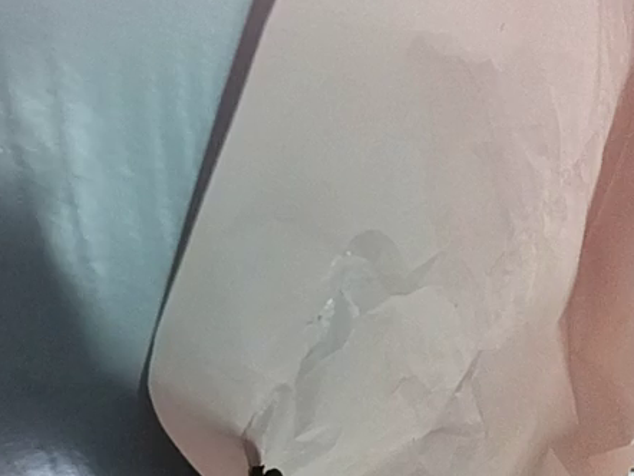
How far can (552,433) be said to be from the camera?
22.4 centimetres

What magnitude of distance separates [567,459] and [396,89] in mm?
242

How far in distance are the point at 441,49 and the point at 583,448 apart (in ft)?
0.81

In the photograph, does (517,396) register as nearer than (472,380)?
No

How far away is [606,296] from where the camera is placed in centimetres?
22.1

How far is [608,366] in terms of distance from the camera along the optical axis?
229 mm

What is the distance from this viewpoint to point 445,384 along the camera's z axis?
0.516 feet

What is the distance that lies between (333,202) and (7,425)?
6.6cm

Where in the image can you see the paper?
[425,261]

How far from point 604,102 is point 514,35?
9.8cm

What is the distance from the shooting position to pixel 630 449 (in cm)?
23.8

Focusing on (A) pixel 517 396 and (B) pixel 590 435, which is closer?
(A) pixel 517 396

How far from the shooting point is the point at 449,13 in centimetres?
9.7

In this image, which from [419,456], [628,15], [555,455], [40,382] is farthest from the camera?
[555,455]

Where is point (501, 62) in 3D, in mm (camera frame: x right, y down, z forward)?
(50, -46, 119)

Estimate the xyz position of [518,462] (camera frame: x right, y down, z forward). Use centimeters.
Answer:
(10.1, 10.7, 20.8)

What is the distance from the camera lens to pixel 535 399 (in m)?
0.21

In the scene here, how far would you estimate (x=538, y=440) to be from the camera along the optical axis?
0.711 feet
